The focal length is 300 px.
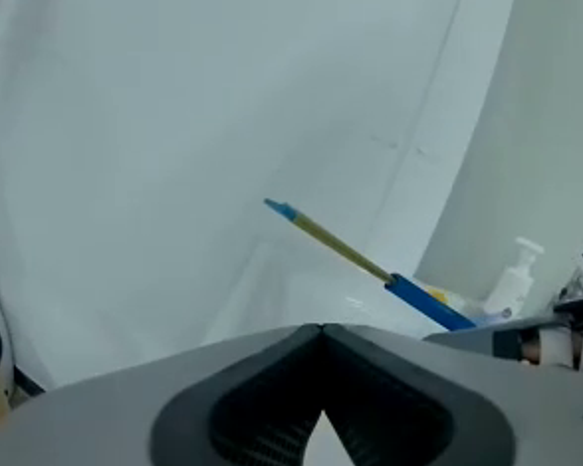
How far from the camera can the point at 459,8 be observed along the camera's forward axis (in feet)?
1.166

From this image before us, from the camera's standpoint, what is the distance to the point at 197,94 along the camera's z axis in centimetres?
45.9

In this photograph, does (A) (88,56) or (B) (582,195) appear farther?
(B) (582,195)

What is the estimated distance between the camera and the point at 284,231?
0.485 metres

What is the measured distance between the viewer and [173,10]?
0.432 m

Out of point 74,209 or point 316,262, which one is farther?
point 74,209

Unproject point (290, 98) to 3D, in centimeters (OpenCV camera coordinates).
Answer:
(-0.4, -21.1, 43.8)

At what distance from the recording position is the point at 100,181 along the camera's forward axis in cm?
52.3

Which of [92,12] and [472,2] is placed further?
[92,12]

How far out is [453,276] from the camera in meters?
0.621

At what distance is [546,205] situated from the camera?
55.3cm

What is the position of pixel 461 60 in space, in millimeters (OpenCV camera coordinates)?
(267, -267, 377)

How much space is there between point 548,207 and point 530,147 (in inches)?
5.88

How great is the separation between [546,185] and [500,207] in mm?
132

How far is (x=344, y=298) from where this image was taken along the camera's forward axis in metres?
0.460

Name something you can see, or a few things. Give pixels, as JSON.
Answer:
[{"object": "squeegee", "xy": [365, 260]}]

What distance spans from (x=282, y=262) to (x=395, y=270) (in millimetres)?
183

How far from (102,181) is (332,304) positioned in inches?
18.62
